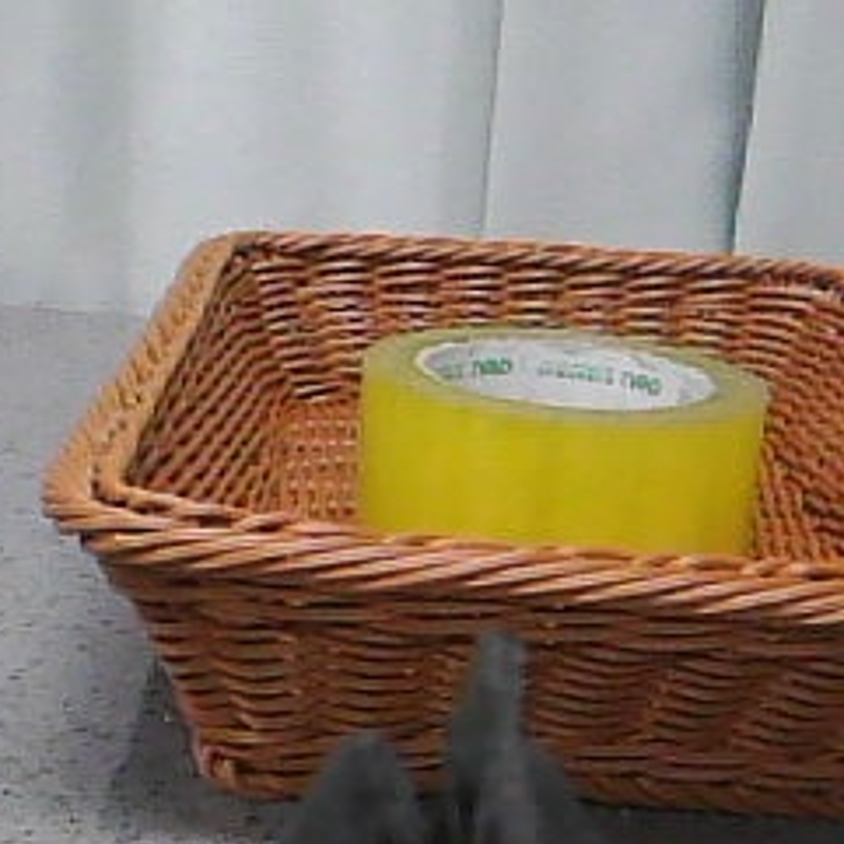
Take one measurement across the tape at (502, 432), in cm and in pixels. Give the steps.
Physical span ≈ 10.4 cm
Edge pixels: (361, 421), (759, 453)
Span in pixels = √((759 - 361)² + (453 - 421)²) = 399 px
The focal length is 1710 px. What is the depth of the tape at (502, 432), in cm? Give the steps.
Depth = focal length · physical span / span in pixels = 1710 · 10.4 / 399 = 44.6 cm
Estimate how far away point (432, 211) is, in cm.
77.9
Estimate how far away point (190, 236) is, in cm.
78.1
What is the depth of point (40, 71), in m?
0.751
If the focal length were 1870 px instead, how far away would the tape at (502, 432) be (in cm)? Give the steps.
Depth = focal length · physical span / span in pixels = 1870 · 10.4 / 399 = 48.7 cm
